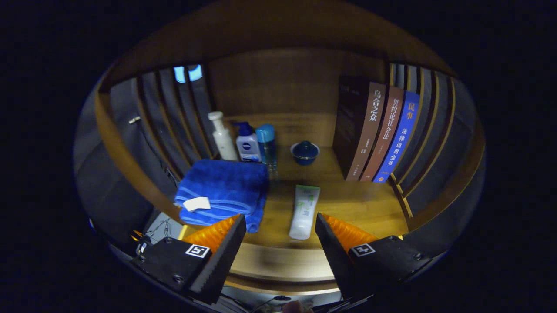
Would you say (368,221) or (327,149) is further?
(327,149)

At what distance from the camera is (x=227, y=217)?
0.724ft

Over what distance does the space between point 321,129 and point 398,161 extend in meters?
0.246

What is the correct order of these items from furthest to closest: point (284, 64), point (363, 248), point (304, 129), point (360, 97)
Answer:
point (304, 129)
point (284, 64)
point (360, 97)
point (363, 248)

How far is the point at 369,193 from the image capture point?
0.284 metres

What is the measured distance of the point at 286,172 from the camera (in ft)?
1.209

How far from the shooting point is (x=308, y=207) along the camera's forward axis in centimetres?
24.7

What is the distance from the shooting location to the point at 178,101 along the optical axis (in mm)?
228

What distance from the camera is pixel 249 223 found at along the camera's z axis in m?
0.226

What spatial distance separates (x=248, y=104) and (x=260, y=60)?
0.512 feet

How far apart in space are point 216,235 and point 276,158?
334 mm

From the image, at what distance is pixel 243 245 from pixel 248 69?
1.550 ft

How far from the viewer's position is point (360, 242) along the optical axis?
0.248 feet

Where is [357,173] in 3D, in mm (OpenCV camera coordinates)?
(180, 31, 304)

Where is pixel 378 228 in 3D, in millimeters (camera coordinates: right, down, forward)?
(195, 154, 207)

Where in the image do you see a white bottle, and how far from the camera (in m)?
(222, 135), 0.316 m

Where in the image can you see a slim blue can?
(266, 145)

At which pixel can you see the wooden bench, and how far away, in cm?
[361, 204], 26.4 cm

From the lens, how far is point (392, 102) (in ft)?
0.565

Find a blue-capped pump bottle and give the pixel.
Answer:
(247, 143)

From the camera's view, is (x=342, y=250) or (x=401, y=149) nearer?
(x=342, y=250)
